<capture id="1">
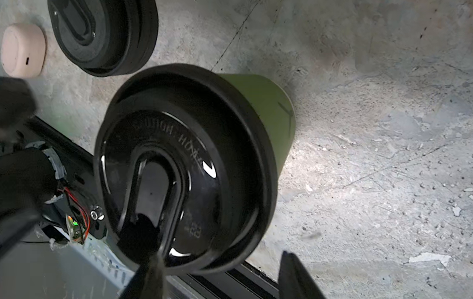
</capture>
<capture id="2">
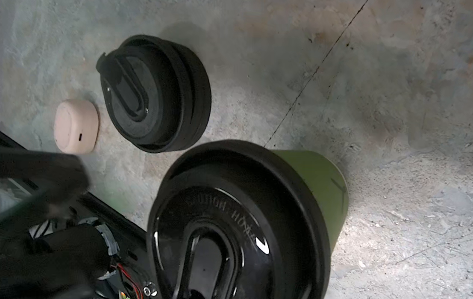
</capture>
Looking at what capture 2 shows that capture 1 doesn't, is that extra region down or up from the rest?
up
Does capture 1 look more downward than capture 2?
yes
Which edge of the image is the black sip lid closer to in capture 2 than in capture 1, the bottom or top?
bottom
